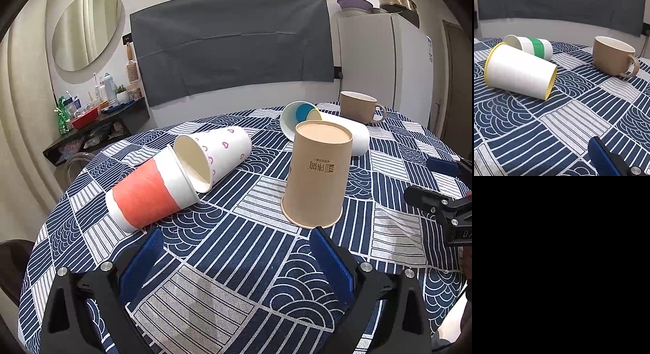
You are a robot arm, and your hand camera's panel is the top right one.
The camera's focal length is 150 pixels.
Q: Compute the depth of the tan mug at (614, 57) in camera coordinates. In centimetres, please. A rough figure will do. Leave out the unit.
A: 31
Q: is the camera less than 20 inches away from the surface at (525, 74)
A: yes
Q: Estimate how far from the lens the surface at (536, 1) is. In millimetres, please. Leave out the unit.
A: 878
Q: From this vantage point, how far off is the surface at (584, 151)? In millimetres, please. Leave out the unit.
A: 165
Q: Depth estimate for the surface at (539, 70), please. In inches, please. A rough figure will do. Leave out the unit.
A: 8
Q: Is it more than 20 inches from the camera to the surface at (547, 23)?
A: yes
